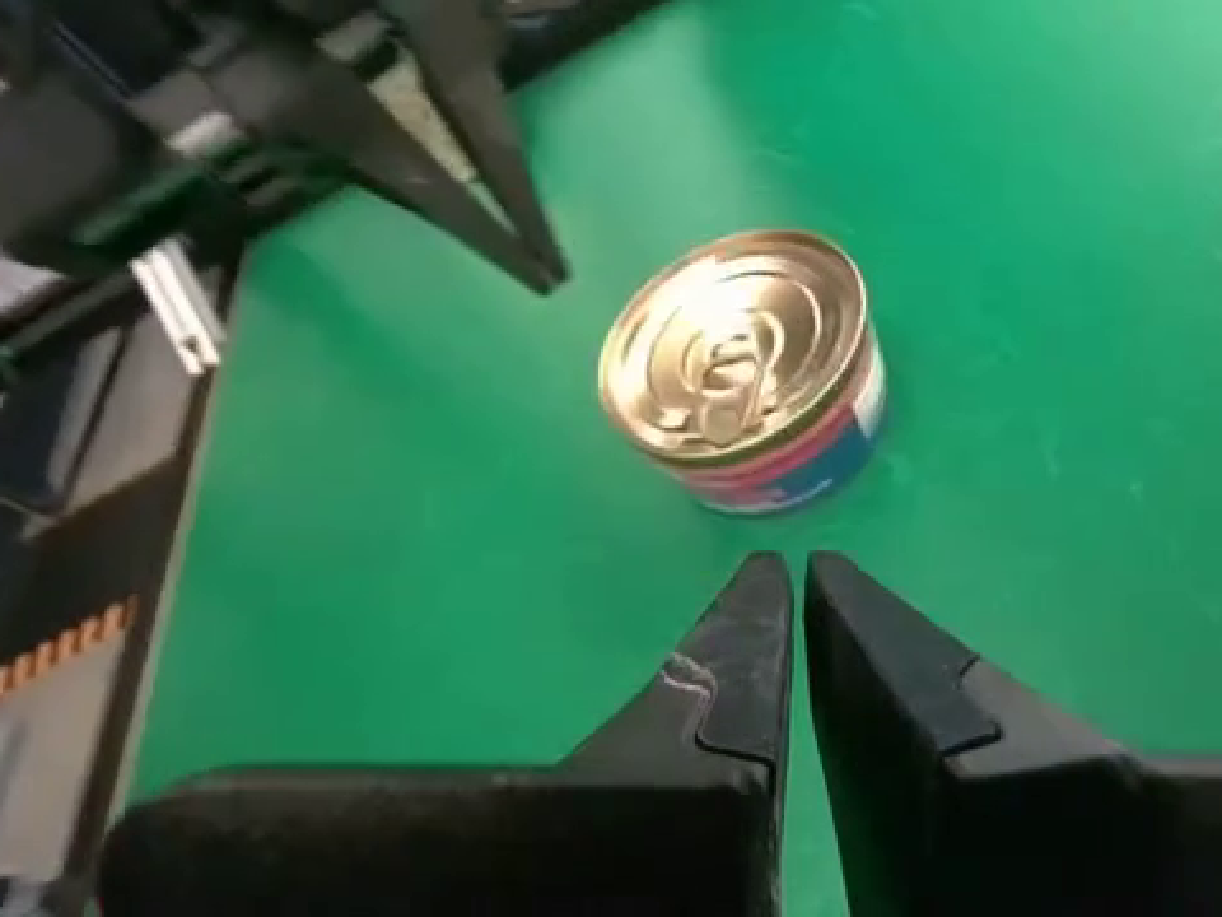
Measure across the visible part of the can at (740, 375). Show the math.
True size ≈ 8.5 cm
Opposite edges: (710, 246), (772, 511)
Apparent size = sqrt((772 - 710)^2 + (511 - 246)^2) = 272 px
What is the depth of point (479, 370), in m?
0.362
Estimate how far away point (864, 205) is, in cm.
32.2
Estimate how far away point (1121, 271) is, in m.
0.257
